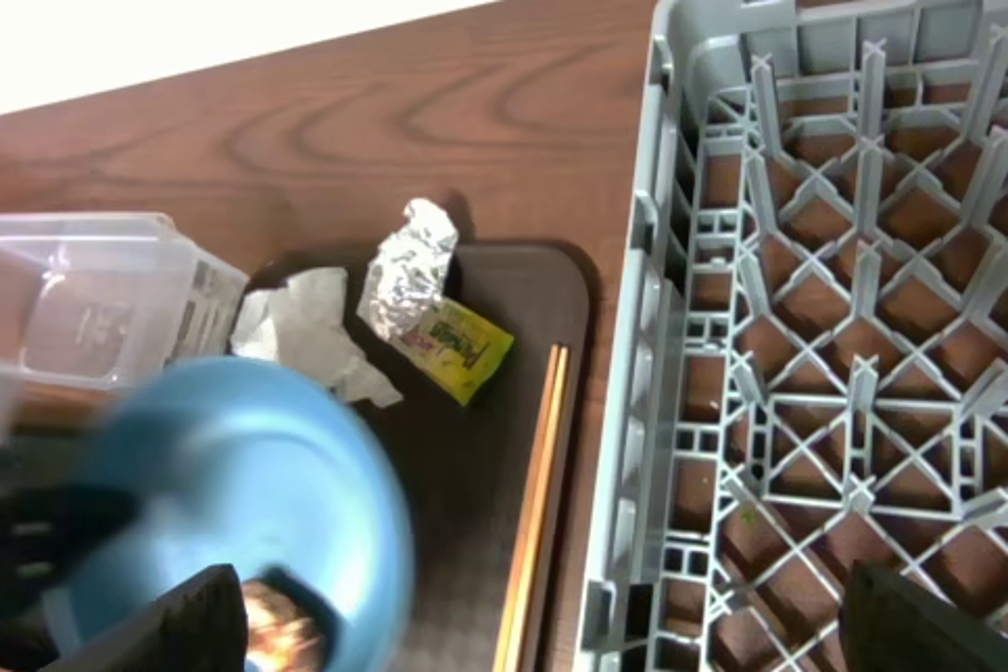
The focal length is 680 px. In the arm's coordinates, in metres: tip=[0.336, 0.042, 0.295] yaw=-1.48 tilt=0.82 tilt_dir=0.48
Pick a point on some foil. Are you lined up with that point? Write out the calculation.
Foil: pixel (405, 272)
Spot straight below the gripper: (760, 601)
Offset right in the picture ≈ -0.218 m
Offset up in the picture ≈ 0.217 m
Picture right, in the arm's axes = (cos(yaw), sin(yaw)) = (cos(-1.48), sin(-1.48)) = (0.091, -0.996)
Picture up, in the arm's axes = (-sin(yaw), cos(yaw)) = (0.996, 0.091)
Move = offset right × picture right + offset up × picture up = -0.218 × (0.091, -0.996) + 0.217 × (0.996, 0.091) = (0.196, 0.237) m
Target = tip + move = (0.336, 0.042) + (0.196, 0.237) = (0.532, 0.279) m
Length of the move = √(0.196² + 0.237²) = 0.308 m
Lined up (within 0.02 m)? 0.308 ≥ 0.02, so no
